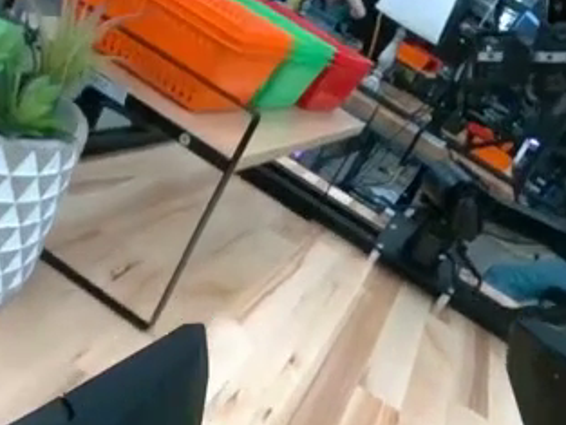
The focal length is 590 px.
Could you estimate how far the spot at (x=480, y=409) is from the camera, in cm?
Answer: 57.4 cm.
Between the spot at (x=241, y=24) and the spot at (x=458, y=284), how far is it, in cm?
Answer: I get 52.8 cm.
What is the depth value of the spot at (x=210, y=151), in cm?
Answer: Its depth is about 38.9 cm.
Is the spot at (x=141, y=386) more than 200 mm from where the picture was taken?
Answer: no
